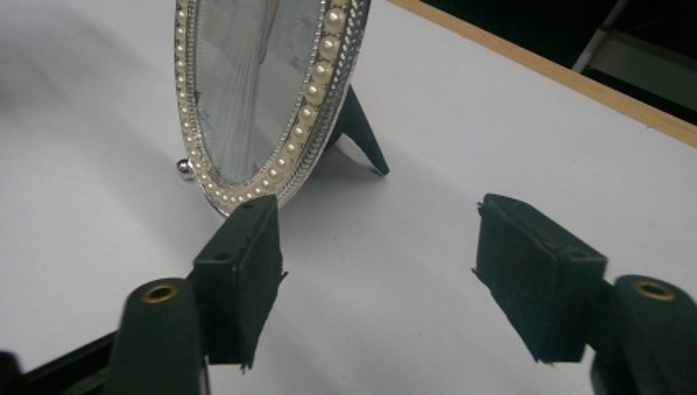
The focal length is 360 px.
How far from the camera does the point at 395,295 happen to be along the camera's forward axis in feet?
0.59

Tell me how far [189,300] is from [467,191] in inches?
8.15

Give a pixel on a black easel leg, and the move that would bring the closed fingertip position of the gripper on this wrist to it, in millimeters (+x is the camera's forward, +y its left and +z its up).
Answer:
[362,134], offset (92, 0, 43)

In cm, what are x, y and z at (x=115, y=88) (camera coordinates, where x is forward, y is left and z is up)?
(25.7, 16.8, 7.9)

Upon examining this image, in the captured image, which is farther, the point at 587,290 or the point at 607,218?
the point at 607,218

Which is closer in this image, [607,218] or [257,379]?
[257,379]

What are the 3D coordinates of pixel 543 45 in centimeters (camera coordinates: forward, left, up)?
(149.5, -82.3, 63.9)

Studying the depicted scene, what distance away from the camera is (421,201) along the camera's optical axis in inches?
8.89

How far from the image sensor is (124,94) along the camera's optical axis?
254 mm

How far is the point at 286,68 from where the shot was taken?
0.460 feet

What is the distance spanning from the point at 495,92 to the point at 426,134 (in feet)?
0.35

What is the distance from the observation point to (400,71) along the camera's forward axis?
33.1cm

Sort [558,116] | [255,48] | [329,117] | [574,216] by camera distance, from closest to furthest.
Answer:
[329,117] < [255,48] < [574,216] < [558,116]

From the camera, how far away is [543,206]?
24.0 centimetres

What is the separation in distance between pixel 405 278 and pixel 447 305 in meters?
0.03

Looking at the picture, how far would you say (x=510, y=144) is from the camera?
0.28m

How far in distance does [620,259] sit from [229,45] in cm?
25.4

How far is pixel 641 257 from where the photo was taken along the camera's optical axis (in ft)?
0.73
